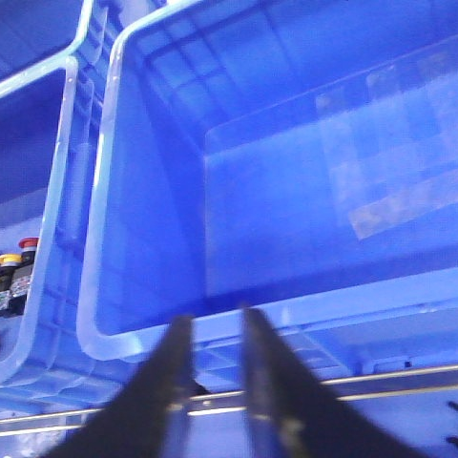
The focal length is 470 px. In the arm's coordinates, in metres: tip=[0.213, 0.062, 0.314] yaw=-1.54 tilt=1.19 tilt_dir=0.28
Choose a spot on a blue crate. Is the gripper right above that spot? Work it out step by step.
Blue crate: at (307, 164)
Where the gripper would land: (217, 346)
Offset right in the image: about -0.022 m (as if seen from straight overhead; perspective puts the point's pixel right of the landing spot)
Offset up in the image: about 0.310 m
Image right, in the arm's axes = (cos(yaw), sin(yaw)) = (cos(-1.54), sin(-1.54)) = (0.031, -1.000)
Image up, in the arm's axes = (-sin(yaw), cos(yaw)) = (1.000, 0.031)
Move = offset right * image right + offset up * image up = -0.022 * (0.031, -1.000) + 0.310 * (1.000, 0.031) = (0.309, 0.032) m
Goal = tip + move = (0.213, 0.062) + (0.309, 0.032) = (0.522, 0.094) m
Distance to move = sqrt(0.309^2 + 0.032^2) = 0.311 m
Lined up (within 0.02 m)? 0.311 >= 0.02, so no
